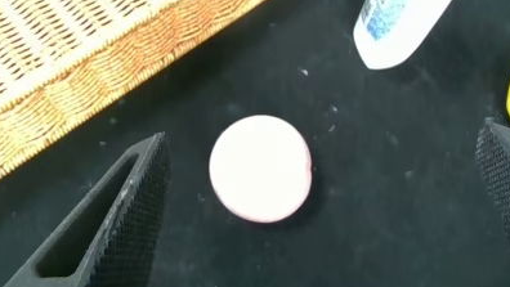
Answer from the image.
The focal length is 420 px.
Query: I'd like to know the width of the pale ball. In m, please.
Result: I'd say 0.065 meters.
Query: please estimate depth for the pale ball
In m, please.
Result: Around 0.259 meters.
